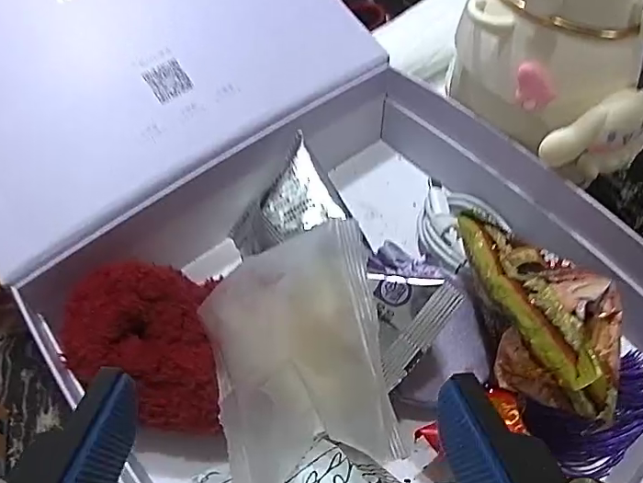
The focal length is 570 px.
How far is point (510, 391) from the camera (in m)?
0.203
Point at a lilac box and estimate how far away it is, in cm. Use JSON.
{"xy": [118, 54], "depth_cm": 25.5}
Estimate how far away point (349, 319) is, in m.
0.174
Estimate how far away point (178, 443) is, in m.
0.225
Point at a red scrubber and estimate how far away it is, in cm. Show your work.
Location: (133, 320)
Opposite edges: (137, 261), (142, 423)
Apparent span = √((142 − 137)² + (423 − 261)²) = 162 px
Actual span ≈ 6.3 cm
Distance = focal length × actual span / apparent span = 570 × 6.3 / 162 = 22.2 cm
